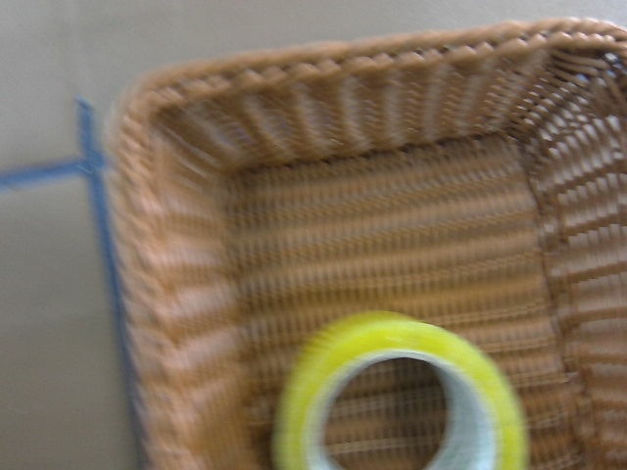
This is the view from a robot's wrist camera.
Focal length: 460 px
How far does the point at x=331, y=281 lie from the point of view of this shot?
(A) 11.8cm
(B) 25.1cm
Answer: B
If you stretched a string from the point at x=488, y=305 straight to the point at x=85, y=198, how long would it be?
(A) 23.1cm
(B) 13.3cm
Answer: A
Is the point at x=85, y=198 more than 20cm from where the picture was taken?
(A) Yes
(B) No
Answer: A
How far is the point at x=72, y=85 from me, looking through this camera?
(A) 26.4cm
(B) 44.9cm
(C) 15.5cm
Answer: A
